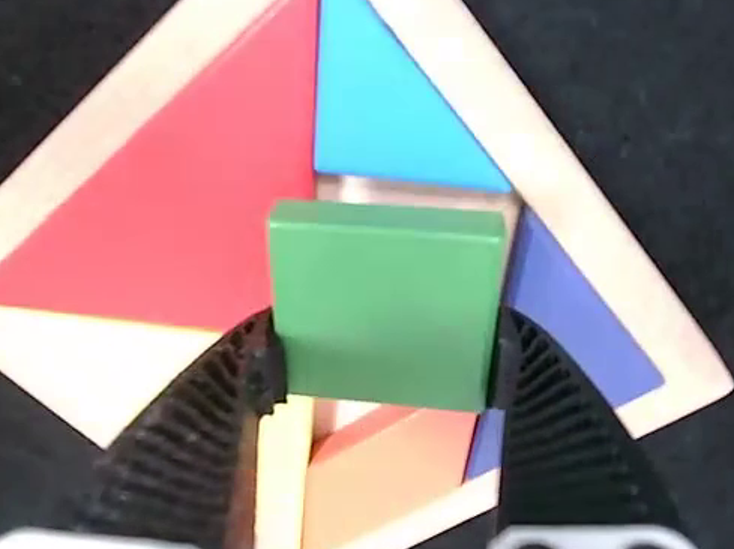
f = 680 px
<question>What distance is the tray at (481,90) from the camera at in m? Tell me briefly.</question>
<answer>Estimated at 0.115 m.</answer>
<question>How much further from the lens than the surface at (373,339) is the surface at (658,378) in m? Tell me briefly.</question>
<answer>Roughly 0.025 m.</answer>
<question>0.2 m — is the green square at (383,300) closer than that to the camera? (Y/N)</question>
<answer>Y</answer>
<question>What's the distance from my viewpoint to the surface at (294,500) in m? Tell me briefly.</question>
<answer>Estimated at 0.167 m.</answer>
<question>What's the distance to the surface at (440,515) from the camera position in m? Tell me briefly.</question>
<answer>Roughly 0.167 m from the viewpoint.</answer>
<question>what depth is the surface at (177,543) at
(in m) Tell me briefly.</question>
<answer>Roughly 0.083 m.</answer>
